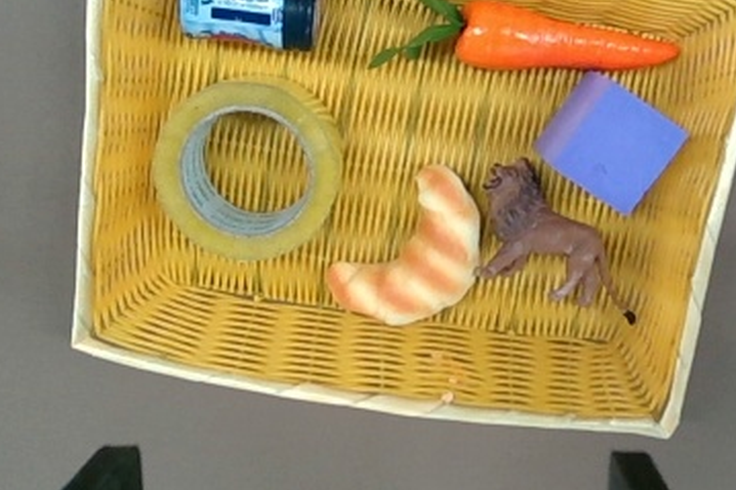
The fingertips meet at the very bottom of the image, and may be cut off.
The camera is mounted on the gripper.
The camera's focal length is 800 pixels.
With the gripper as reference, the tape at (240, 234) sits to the left.
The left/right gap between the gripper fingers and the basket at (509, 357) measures 2.5 inches right.
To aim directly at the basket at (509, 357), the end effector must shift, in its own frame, down.
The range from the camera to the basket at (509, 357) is 21.3 inches.
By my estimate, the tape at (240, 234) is 19.5 inches from the camera.
